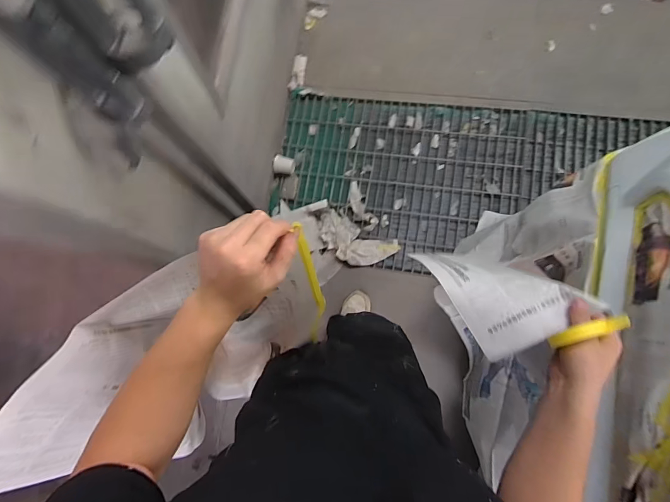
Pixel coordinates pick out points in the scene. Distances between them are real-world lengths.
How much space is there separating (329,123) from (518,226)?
89.1cm

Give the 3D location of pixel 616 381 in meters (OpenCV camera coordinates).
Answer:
(0.506, 0.235, 0.653)

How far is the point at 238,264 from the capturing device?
0.360 meters

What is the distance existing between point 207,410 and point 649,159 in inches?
49.00

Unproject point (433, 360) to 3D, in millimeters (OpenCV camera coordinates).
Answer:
(375, 416, 1383)

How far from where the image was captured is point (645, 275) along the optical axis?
640 millimetres

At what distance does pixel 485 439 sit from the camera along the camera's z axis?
962 mm

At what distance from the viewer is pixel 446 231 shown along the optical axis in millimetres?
1409

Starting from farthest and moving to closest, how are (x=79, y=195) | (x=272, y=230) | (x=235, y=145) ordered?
(x=235, y=145) → (x=79, y=195) → (x=272, y=230)

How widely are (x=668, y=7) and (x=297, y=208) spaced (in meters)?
1.537

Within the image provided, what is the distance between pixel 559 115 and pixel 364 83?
0.784 meters

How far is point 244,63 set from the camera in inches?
40.80

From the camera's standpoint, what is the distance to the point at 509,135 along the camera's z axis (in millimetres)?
1417

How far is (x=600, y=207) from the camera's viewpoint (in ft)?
2.688

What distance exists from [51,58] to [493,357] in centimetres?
65.0

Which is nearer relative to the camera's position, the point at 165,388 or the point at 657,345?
the point at 165,388

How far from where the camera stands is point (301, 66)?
5.243 ft

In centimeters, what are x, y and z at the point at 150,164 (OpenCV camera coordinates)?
(-34.1, -15.9, 67.2)

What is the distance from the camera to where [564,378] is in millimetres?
462

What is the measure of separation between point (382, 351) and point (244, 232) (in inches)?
17.56

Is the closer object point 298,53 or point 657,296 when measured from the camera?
point 657,296

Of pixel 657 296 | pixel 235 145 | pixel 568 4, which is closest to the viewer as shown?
pixel 657 296

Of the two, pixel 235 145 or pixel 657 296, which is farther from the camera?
pixel 235 145
